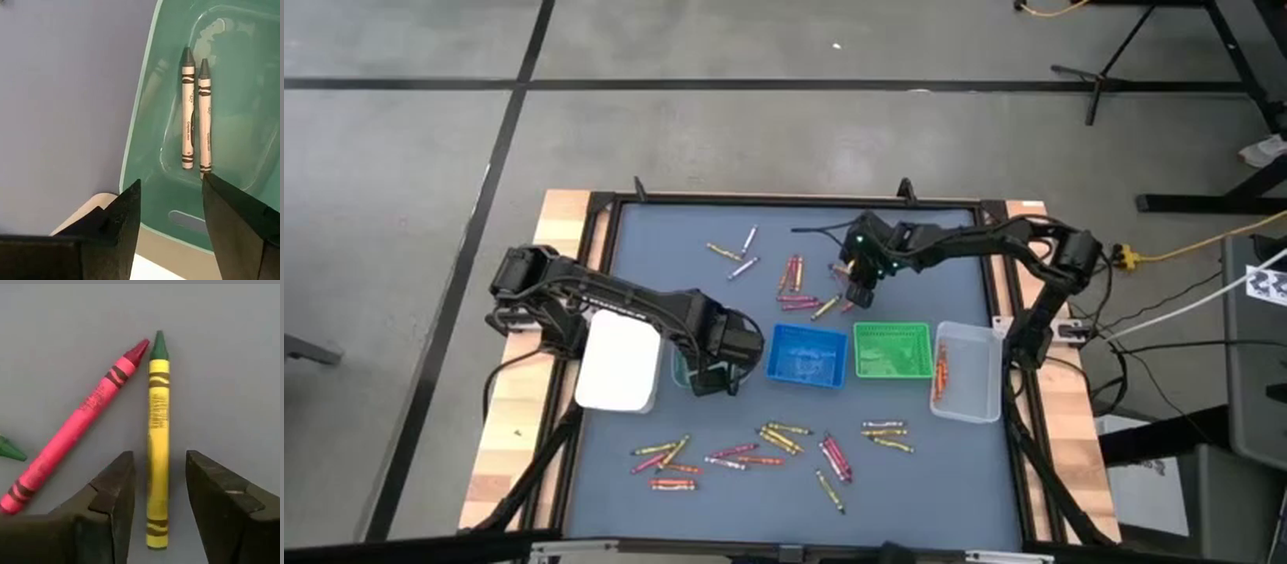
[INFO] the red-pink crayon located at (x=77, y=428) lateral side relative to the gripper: left
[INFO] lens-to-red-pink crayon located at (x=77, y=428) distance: 4.0 inches
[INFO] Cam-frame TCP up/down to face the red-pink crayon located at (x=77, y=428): up
